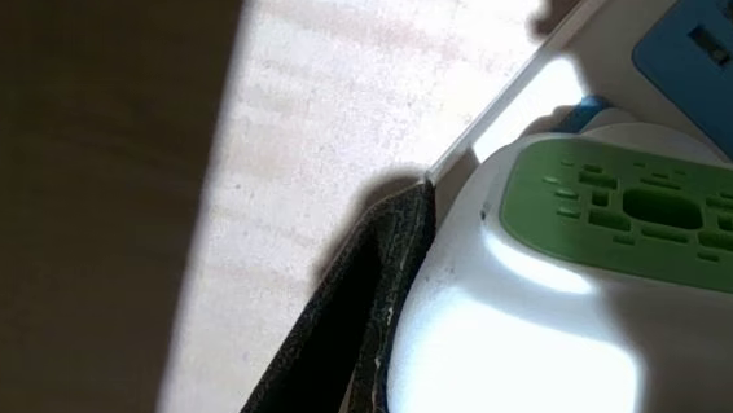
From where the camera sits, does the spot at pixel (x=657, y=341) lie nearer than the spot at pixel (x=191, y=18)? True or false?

True

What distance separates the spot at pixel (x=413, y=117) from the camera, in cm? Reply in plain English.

I'd estimate 19.4 centimetres.

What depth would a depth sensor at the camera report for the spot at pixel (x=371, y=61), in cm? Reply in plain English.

Roughly 19.6 centimetres.

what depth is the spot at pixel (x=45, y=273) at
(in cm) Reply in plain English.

That's 23.6 centimetres.

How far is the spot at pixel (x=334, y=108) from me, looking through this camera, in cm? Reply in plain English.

Roughly 20.1 centimetres from the viewpoint.

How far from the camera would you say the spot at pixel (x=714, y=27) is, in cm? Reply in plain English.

It's roughly 13.9 centimetres from the lens.

